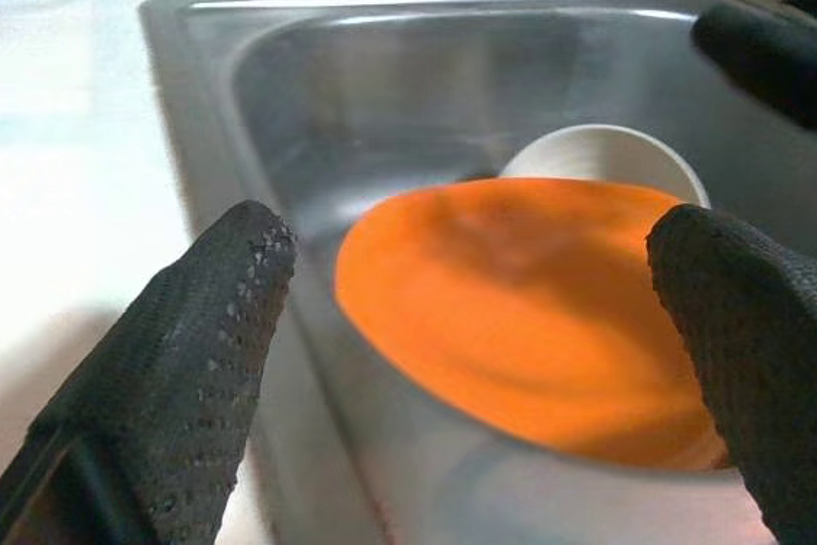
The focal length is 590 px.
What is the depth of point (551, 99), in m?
0.53
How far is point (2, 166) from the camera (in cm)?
23.1
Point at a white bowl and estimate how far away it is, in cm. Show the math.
Position in the image: (592, 151)
Edges: (526, 146), (693, 171)
Size in the image = √((693 - 526)² + (171 - 146)²) = 169 px
Real size ≈ 11.8 cm
Distance from the camera = focal length × real size / size in the image = 590 × 11.8 / 169 = 41.2 cm
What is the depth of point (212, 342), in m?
0.07
